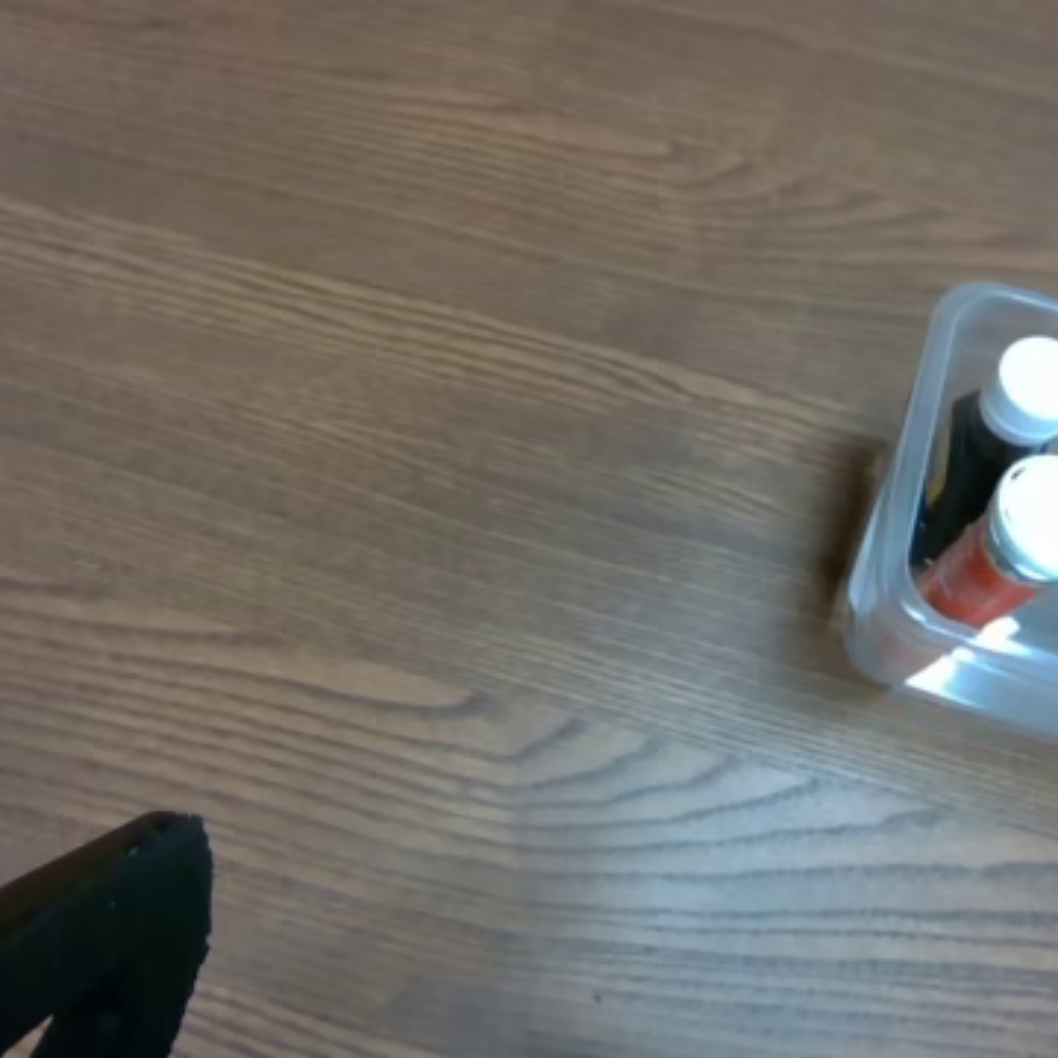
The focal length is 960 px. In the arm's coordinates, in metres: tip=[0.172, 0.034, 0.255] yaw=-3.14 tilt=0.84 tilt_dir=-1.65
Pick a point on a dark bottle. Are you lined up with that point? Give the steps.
Dark bottle: at (1015, 412)
Going straight down, the gripper lands at: (588, 899)
Gap right in the image ≈ 0.124 m
Gap up in the image ≈ 0.143 m
Image right, in the arm's axes = (cos(yaw), sin(yaw)) = (cos(-3.14), sin(-3.14)) = (-1.000, -0.002)
Image up, in the arm's axes = (-sin(yaw), cos(yaw)) = (0.002, -1.000)
Move = gap right * image right + gap up * image up = 0.124 * (-1.000, -0.002) + 0.143 * (0.002, -1.000) = (-0.124, -0.143) m
New position = tip + move = (0.172, 0.034) + (-0.124, -0.143) = (0.048, -0.109) m
Length of the move = sqrt((-0.124)^2 + (-0.143)^2) = 0.189 m
Lined up (within 0.02 m)? 0.189 >= 0.02, so no
